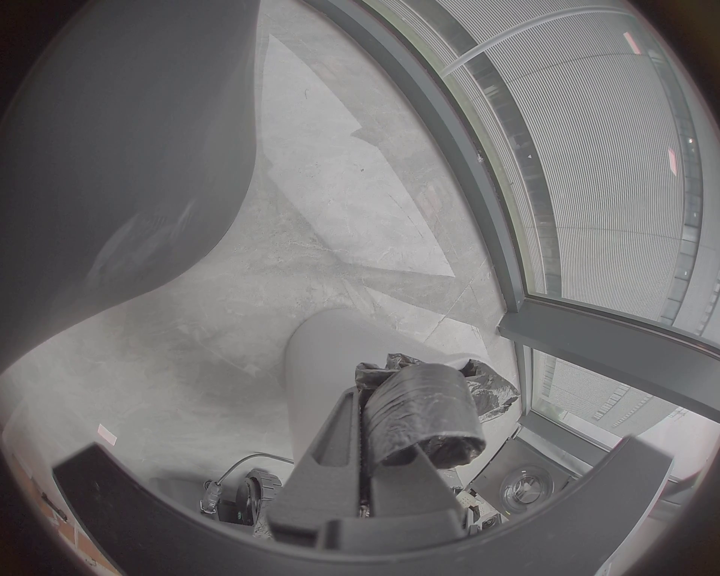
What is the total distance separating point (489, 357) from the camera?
61.3 centimetres

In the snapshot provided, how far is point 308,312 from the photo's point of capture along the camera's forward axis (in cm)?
31.4

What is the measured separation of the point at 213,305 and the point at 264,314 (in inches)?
3.14

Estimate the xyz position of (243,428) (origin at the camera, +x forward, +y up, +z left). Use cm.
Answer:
(29.4, -27.2, 22.7)

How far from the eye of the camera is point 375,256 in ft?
1.139

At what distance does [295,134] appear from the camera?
0.250 metres

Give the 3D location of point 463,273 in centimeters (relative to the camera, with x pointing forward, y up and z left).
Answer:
(45.6, 3.8, -26.1)

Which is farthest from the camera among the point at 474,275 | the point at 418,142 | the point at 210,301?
the point at 474,275

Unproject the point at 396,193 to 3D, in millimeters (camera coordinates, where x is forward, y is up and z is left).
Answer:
(340, 180, -68)

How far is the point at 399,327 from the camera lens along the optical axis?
0.399m

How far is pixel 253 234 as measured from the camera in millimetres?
258

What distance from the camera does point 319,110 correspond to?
254 millimetres

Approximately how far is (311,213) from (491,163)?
1.489 feet

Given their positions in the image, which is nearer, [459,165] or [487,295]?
[459,165]

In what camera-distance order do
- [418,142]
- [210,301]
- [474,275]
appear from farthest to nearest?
[474,275], [418,142], [210,301]

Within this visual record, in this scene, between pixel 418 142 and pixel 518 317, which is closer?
pixel 418 142

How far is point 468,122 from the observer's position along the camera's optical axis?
32.8 cm

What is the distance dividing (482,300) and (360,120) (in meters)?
0.544

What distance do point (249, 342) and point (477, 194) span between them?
564 millimetres

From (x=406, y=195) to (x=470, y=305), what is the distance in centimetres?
34.1

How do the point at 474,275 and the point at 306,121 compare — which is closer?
the point at 306,121

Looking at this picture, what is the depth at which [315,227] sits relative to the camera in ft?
0.965

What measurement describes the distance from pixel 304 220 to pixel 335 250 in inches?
2.69
